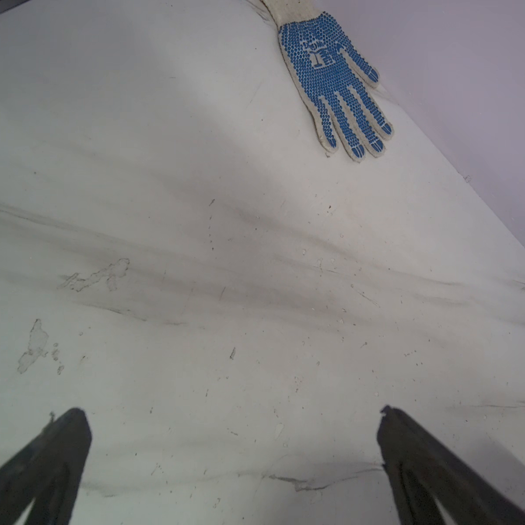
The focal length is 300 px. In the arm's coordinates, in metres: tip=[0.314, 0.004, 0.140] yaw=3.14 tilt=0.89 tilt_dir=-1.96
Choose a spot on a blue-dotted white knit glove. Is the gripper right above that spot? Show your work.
Blue-dotted white knit glove: at (320, 53)
Going straight down, the gripper lands at: (162, 395)
Error right in the picture ≈ 0.156 m
Error up in the picture ≈ 0.351 m
Picture right, in the arm's axes = (cos(yaw), sin(yaw)) = (cos(3.14), sin(3.14)) = (-1.000, 0.002)
Picture up, in the arm's axes = (-sin(yaw), cos(yaw)) = (-0.002, -1.000)
Move = error right · picture right + error up · picture up = 0.156 · (-1.000, 0.002) + 0.351 · (-0.002, -1.000) = (-0.157, -0.351) m
New position = tip + move = (0.314, 0.004) + (-0.157, -0.351) = (0.157, -0.347) m
Distance to move = √((-0.157)² + (-0.351)²) = 0.385 m
Lined up (within 0.02 m)? 0.385 ≥ 0.02, so no
